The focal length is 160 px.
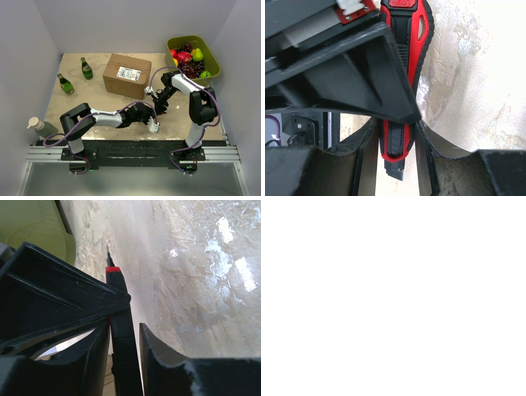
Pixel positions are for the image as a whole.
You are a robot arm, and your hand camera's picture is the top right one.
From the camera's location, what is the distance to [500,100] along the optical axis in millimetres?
172

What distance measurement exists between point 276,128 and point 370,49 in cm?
39.3

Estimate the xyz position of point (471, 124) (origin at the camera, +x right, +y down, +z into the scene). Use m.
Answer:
(0.087, 0.028, 0.189)

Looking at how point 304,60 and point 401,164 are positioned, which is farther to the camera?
point 401,164

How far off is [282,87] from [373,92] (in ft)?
0.16

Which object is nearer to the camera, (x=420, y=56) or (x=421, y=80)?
(x=420, y=56)

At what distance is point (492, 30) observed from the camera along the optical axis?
0.542 ft

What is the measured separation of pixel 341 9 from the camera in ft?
0.23

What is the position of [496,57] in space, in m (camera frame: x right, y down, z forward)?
(0.103, -0.046, 0.168)

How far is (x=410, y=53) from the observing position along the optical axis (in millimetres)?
114

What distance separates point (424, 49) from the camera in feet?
0.37

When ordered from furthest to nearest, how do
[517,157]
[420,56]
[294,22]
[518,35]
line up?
[518,35] → [420,56] → [294,22] → [517,157]

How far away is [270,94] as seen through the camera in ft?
0.30

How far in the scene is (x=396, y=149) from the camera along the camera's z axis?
5.81 inches

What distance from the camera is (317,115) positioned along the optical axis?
11.91 inches

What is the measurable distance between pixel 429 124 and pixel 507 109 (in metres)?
0.09

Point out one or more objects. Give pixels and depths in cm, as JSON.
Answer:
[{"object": "red-and-black utility knife", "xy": [405, 24], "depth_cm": 10.7}]

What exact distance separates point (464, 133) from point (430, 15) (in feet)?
0.47
